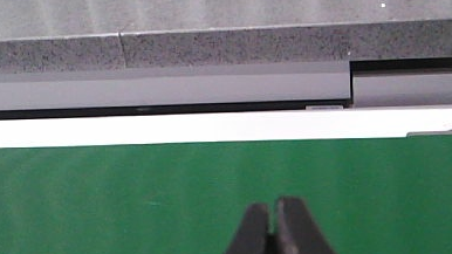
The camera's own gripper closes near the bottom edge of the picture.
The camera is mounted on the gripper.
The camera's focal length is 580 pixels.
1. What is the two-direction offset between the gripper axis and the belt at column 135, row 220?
Shift 8.2cm left and 11.7cm down.
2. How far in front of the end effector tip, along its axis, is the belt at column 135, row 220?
18.7cm in the pointing direction.
